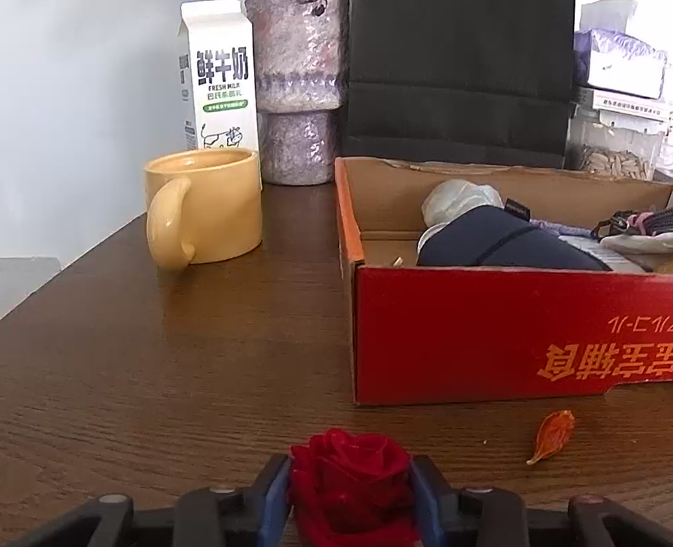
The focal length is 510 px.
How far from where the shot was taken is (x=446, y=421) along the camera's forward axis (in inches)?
8.49

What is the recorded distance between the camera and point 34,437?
8.04 inches

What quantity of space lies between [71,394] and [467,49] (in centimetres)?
51.0

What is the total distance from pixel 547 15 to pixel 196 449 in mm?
543

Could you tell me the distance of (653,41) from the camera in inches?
21.54

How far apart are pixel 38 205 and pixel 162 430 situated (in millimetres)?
790

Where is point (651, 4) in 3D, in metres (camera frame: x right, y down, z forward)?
(0.422, -0.391, 0.527)

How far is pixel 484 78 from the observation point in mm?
525

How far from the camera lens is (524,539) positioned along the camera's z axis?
7.3 cm

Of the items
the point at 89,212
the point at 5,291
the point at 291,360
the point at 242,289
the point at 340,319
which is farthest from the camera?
the point at 5,291

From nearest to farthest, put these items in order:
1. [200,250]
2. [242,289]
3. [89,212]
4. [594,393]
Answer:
[594,393] < [242,289] < [200,250] < [89,212]

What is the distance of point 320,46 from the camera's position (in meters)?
0.541

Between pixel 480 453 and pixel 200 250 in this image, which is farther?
pixel 200 250

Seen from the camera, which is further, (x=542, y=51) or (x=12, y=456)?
(x=542, y=51)

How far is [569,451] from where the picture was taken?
194 millimetres

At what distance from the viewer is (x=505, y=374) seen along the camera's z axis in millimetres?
218

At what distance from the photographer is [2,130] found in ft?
2.517

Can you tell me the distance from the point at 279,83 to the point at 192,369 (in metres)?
0.399

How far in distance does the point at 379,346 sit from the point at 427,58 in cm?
43.2

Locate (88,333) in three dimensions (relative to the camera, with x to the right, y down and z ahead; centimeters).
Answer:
(-15.8, 3.4, 29.4)

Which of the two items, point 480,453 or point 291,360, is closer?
point 480,453

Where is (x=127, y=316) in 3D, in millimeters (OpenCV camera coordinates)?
(-139, 25, 315)
